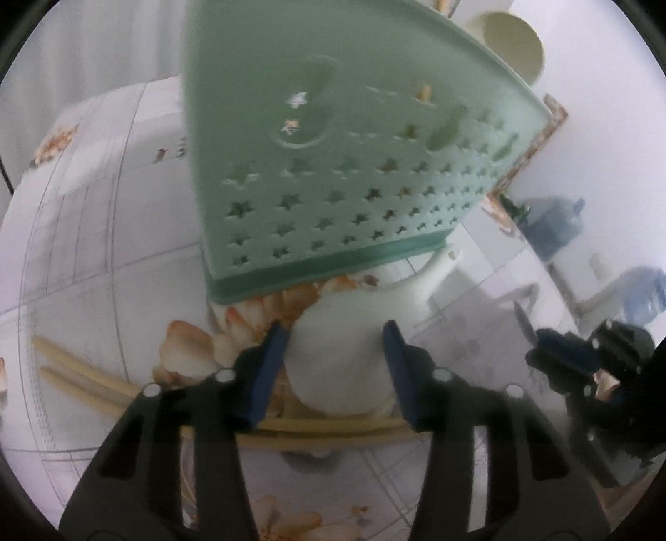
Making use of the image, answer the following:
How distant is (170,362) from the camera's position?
0.330 feet

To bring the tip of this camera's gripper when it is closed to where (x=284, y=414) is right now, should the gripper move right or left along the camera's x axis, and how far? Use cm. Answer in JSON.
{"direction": "left", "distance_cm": 2.4}

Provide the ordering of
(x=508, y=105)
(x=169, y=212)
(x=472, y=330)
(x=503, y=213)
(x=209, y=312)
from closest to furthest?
1. (x=508, y=105)
2. (x=209, y=312)
3. (x=169, y=212)
4. (x=472, y=330)
5. (x=503, y=213)

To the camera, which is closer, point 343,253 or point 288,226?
point 288,226

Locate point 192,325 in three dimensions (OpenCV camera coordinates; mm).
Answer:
(-74, 32, 115)

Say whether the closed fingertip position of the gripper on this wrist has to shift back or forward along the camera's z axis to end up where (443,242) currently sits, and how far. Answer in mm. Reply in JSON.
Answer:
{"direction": "forward", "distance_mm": 68}

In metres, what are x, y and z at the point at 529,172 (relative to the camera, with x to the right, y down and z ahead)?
(1.193, -0.564, 1.154)

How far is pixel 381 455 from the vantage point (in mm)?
106

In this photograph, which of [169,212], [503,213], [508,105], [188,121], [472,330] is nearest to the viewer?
[188,121]

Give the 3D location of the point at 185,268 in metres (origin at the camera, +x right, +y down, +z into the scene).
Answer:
(-0.086, 0.002, 0.130)

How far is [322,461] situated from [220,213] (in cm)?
11.9

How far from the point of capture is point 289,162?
7.1cm

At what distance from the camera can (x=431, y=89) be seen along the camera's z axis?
62 mm

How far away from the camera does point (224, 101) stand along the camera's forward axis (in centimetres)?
4.5

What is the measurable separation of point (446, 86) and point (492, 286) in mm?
189

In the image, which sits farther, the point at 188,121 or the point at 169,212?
the point at 169,212

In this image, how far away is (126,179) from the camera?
0.146m

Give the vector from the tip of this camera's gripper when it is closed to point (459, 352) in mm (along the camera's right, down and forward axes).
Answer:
(86, 26, 23)

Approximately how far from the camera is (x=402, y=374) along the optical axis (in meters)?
0.087

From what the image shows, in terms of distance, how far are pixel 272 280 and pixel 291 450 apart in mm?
88

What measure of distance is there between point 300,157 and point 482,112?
0.250 ft

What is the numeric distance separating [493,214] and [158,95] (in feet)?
1.508

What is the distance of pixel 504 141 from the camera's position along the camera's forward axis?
0.101 meters

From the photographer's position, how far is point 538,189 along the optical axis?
45.46 inches

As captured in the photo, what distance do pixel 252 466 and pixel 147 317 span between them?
0.302ft

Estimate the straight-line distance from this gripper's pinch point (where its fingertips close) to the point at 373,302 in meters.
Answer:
0.027

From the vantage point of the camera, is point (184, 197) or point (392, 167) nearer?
point (392, 167)
